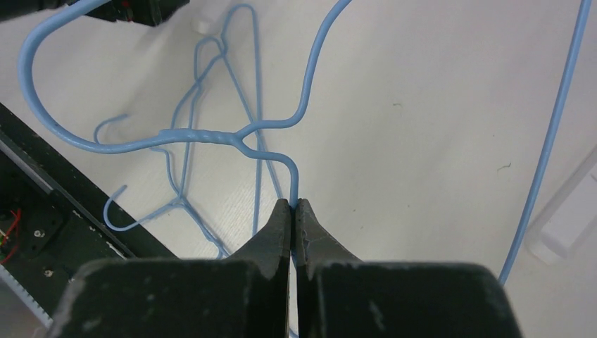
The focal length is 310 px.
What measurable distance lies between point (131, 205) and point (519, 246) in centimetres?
45.9

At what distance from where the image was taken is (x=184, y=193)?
1.271 ft

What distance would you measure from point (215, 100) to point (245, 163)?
3.82 inches

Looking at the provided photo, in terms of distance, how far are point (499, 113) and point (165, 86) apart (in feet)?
1.389

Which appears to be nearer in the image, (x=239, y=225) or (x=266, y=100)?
(x=239, y=225)

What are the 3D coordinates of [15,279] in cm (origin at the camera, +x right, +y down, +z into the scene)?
(-36.9, 14.3, 39.7)

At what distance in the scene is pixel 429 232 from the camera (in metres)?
0.334

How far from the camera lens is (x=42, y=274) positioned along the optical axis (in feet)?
1.283

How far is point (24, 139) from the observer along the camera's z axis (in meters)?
0.443

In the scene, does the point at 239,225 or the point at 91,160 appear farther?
the point at 91,160

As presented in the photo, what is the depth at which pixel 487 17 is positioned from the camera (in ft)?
1.209

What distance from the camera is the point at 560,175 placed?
323mm

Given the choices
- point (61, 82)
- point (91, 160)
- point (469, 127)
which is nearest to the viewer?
point (469, 127)

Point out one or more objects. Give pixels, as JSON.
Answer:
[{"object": "light blue hanger", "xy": [204, 136]}]

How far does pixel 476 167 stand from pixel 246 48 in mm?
323

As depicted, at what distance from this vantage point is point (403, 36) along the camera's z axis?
0.380 m

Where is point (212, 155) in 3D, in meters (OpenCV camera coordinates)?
(-0.108, -0.018, 0.390)

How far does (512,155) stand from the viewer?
1.098 ft
